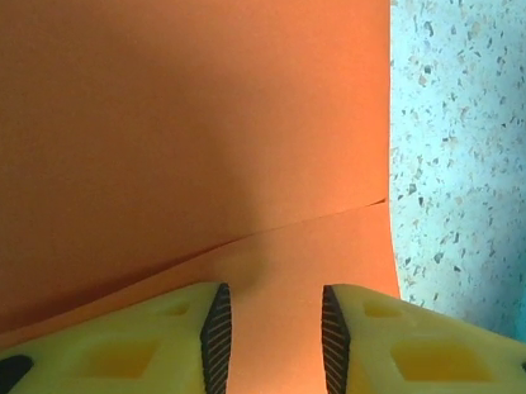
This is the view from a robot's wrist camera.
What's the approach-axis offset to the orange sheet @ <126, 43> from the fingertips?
9 mm
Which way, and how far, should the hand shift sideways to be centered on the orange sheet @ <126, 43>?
left 24 mm
